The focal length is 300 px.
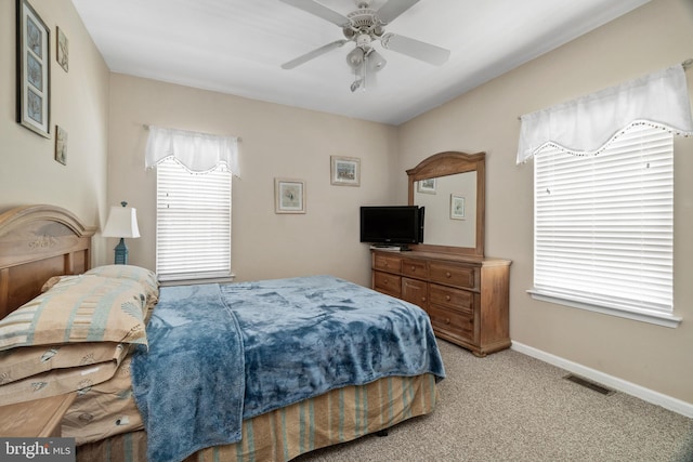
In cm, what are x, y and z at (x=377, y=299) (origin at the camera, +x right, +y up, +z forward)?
(23, -51, 224)

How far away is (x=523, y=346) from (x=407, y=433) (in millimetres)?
1795

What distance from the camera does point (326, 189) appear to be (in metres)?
4.26

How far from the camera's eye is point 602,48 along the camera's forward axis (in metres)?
2.40

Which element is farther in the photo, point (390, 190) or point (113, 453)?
point (390, 190)

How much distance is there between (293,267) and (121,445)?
2.83m

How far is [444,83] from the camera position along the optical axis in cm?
342

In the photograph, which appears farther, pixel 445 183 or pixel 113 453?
pixel 445 183

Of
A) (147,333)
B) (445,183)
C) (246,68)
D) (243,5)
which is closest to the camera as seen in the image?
(147,333)

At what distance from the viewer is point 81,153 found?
233cm

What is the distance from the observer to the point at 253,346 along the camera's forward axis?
4.83ft

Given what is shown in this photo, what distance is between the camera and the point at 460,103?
3.67 metres

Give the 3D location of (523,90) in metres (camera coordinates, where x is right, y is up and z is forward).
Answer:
(1.75, 1.39, 2.97)

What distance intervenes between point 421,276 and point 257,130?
2719 mm

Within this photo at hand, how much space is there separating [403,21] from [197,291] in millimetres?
2725

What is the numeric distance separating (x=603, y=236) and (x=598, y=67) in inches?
53.8

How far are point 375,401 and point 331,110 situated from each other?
12.1ft

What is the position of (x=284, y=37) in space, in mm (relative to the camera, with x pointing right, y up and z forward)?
(-530, 1650, 2559)

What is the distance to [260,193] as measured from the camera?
382cm

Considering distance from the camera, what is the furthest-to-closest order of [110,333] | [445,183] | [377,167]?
[377,167] → [445,183] → [110,333]

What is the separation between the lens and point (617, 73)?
2322 mm

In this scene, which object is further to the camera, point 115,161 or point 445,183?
point 445,183

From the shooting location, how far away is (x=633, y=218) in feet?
7.32
